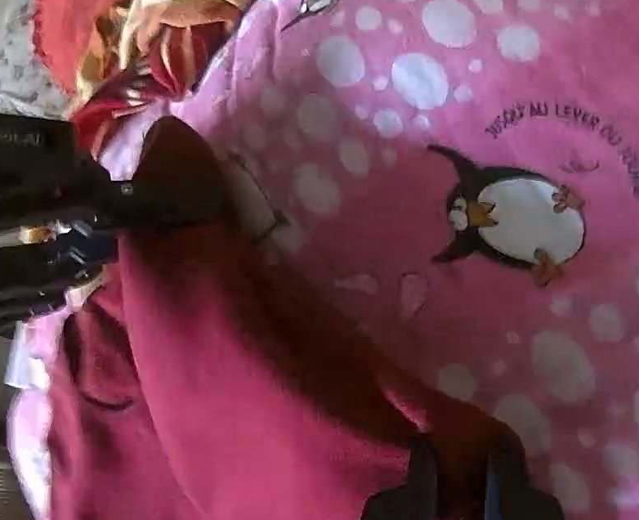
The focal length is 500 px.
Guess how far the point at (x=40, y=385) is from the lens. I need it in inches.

approx. 15.4 in

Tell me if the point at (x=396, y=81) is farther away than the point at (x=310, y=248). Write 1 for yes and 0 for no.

0

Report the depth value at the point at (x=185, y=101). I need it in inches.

approx. 11.8 in

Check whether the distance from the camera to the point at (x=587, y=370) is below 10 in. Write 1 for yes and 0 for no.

1

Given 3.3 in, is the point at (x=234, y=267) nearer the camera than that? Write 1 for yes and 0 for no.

0

